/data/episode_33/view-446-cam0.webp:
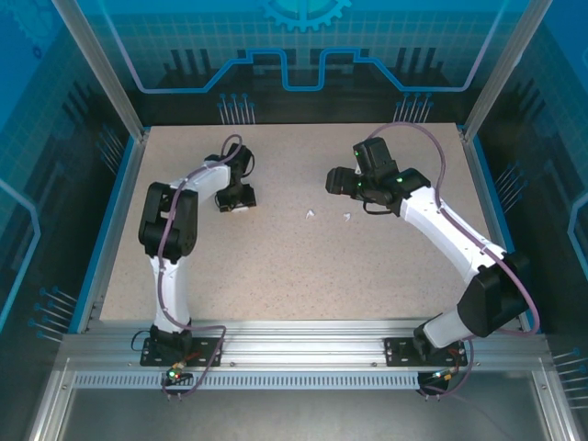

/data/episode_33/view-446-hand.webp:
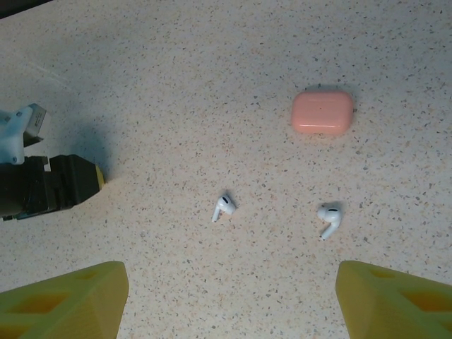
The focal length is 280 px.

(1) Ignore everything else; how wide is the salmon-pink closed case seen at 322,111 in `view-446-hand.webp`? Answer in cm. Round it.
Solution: 6
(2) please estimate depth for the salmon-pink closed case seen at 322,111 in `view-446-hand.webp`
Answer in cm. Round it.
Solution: 27
